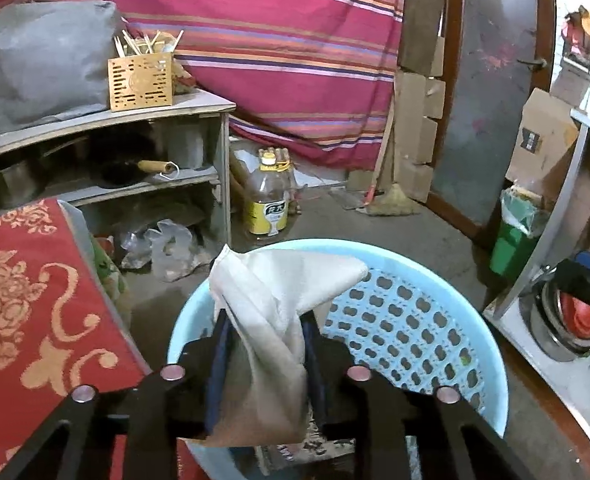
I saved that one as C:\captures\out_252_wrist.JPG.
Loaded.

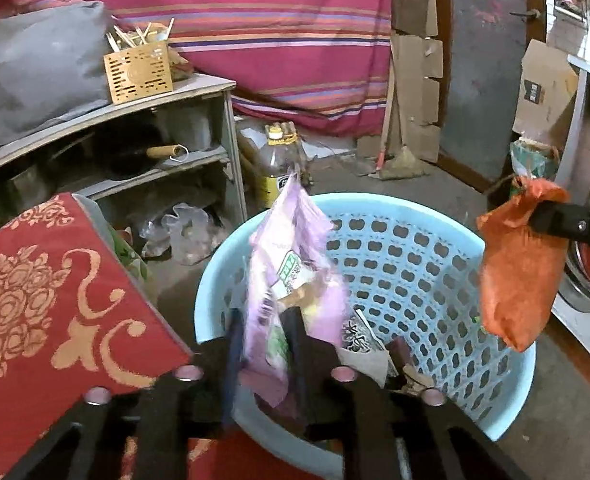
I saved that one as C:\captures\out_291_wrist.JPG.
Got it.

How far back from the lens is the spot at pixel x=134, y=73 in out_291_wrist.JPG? About 52.5cm
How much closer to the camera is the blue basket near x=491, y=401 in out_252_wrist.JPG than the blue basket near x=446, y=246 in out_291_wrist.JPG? 9.9cm
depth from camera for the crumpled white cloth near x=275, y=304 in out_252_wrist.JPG About 10.8cm
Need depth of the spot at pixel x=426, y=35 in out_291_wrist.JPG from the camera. About 115.7cm
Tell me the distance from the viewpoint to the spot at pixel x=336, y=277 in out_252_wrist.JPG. About 11.7cm
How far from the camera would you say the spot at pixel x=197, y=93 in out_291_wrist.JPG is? About 59.1cm
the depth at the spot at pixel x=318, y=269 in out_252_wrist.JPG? About 12.0cm
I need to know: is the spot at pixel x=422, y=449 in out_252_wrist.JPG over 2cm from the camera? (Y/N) Y
